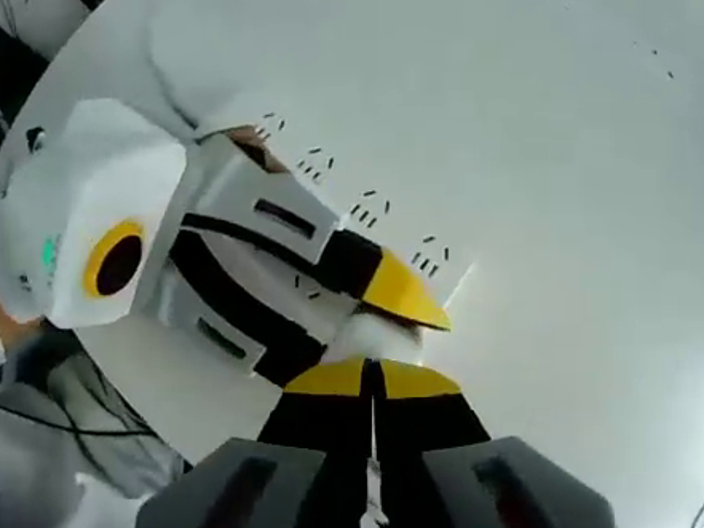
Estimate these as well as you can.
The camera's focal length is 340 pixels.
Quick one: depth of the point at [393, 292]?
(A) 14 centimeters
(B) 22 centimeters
(A)
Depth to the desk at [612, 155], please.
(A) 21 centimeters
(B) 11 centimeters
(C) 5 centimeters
(A)
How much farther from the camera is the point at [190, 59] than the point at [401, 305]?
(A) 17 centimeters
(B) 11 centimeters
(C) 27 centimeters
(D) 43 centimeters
(B)
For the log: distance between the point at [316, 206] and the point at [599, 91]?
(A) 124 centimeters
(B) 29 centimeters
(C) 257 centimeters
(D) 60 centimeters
(B)
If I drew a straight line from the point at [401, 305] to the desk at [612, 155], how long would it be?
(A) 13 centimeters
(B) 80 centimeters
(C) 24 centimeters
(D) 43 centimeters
(C)
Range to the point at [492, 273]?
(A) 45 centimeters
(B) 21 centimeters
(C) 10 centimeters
(B)
